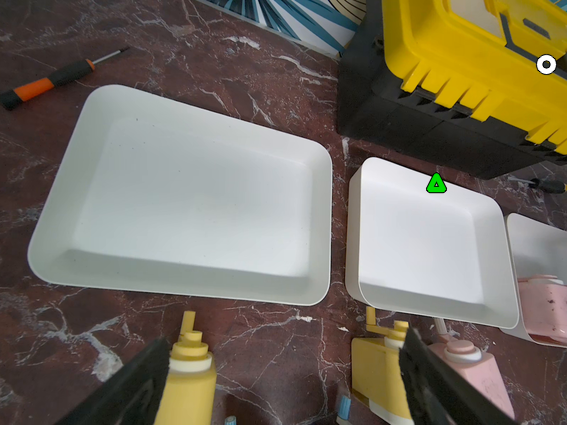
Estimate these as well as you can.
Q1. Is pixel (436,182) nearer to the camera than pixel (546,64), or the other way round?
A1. Pixel (546,64).

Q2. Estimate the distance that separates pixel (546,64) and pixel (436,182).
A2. ~0.161 m.

